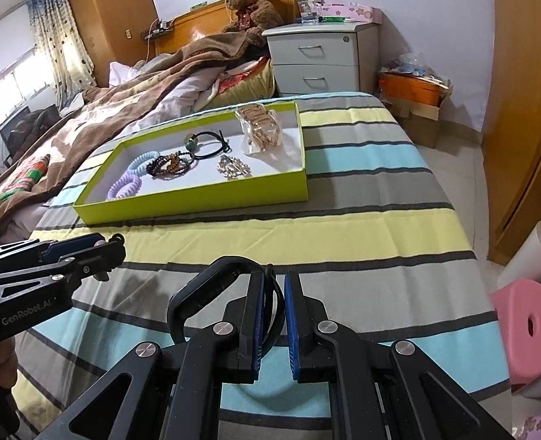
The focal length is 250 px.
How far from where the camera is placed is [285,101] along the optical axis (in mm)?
378

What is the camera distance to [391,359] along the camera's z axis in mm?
62

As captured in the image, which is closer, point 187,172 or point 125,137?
point 187,172

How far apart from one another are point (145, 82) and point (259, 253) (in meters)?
1.282

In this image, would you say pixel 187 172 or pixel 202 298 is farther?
pixel 187 172

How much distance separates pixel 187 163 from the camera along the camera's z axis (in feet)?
0.937

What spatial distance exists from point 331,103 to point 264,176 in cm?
22.8

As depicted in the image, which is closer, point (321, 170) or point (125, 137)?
point (321, 170)

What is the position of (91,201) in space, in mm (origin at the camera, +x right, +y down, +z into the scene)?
(-236, -24, 269)

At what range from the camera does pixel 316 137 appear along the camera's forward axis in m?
0.286

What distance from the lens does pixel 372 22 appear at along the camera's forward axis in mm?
799

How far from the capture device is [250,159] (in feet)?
0.894

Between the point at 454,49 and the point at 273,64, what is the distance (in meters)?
0.914

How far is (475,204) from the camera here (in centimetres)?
75.5

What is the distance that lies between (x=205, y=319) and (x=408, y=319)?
0.436 feet

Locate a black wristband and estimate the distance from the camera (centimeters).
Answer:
[208,289], 12.5 centimeters

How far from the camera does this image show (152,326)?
158mm

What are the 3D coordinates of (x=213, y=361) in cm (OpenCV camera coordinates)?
(-1.6, 4.0, 6.2)
